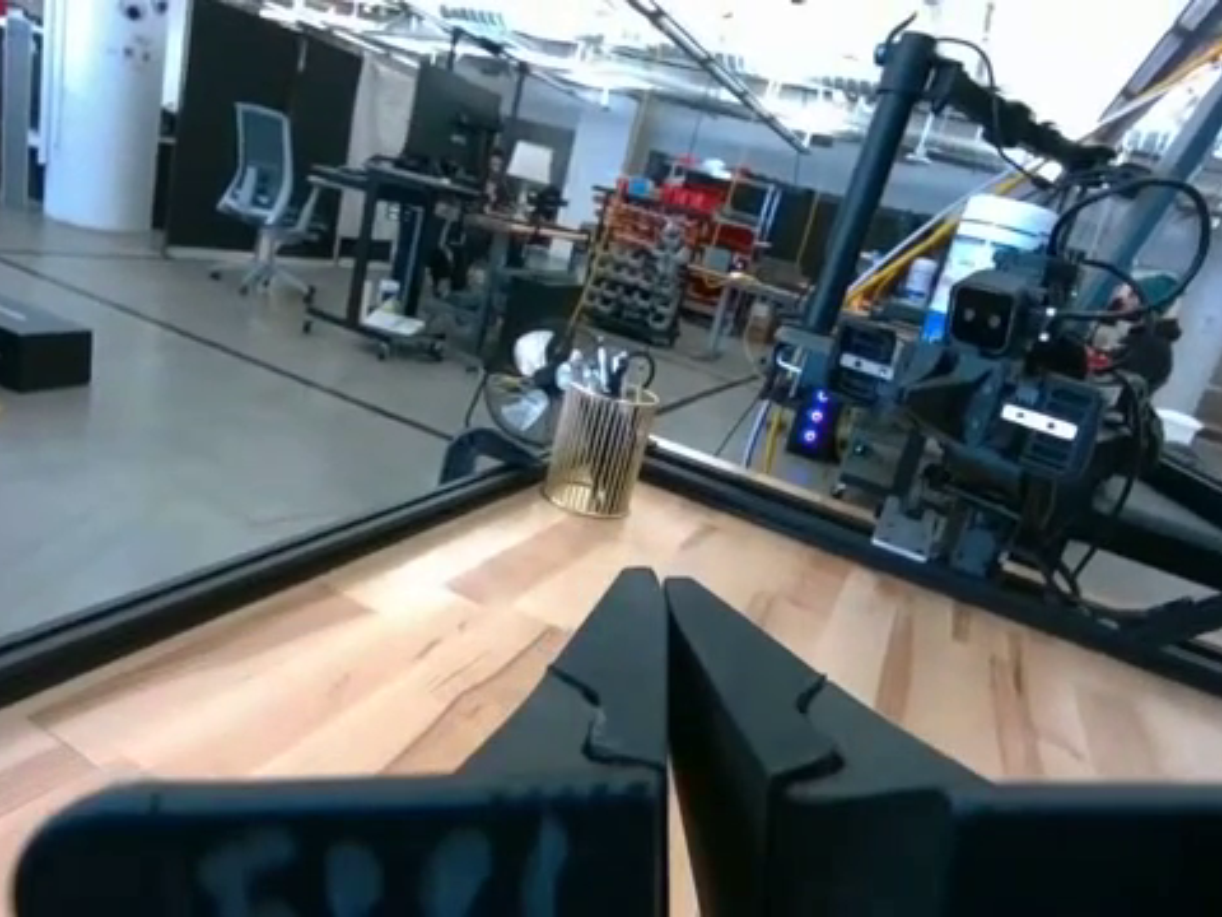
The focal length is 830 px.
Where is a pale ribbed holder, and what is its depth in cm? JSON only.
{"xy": [602, 431], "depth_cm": 59.6}
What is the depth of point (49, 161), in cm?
419.4
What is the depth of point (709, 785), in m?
0.078
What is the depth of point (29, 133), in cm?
430.7
